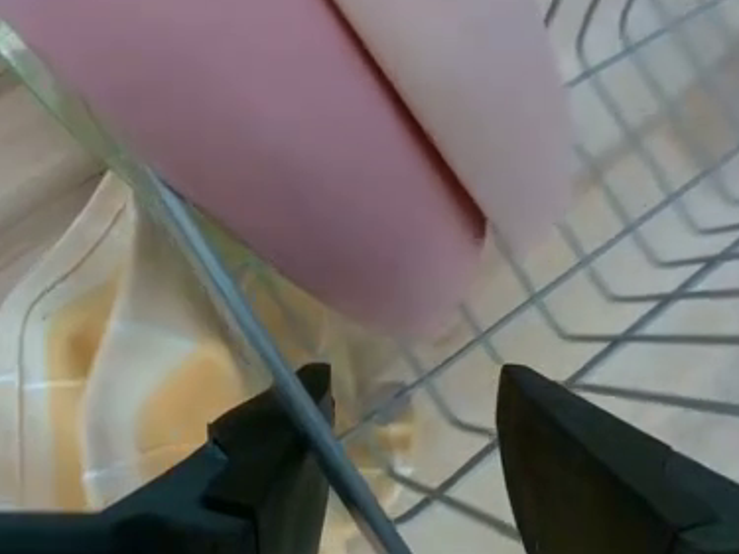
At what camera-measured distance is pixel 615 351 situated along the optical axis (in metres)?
0.268

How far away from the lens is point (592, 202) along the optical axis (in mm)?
281

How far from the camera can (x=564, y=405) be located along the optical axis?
89 millimetres

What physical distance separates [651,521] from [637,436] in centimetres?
2.0

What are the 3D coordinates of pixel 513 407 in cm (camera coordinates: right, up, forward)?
(2.1, -1.9, 9.6)

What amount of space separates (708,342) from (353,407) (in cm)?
16.4

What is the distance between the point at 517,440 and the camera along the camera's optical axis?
0.094 m

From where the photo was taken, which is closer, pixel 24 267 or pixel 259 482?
pixel 259 482

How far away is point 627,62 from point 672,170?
55 mm

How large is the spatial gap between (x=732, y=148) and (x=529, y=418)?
0.280 metres

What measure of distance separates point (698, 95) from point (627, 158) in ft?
0.189

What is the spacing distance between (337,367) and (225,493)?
163 millimetres

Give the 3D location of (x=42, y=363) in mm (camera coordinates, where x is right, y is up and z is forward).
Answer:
(-94, -25, 178)

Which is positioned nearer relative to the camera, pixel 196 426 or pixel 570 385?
pixel 196 426

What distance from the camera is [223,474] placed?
66 millimetres

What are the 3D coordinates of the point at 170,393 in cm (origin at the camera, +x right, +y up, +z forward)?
(-5.6, -3.3, 17.5)

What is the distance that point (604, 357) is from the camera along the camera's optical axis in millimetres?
266

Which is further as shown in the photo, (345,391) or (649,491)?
(345,391)

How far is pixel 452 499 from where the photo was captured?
234 mm

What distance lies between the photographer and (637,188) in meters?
0.289

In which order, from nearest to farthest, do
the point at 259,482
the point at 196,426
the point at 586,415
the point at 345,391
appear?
the point at 259,482
the point at 586,415
the point at 196,426
the point at 345,391

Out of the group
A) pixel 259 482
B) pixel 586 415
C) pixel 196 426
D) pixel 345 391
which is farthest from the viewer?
pixel 345 391

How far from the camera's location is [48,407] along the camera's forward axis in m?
0.175
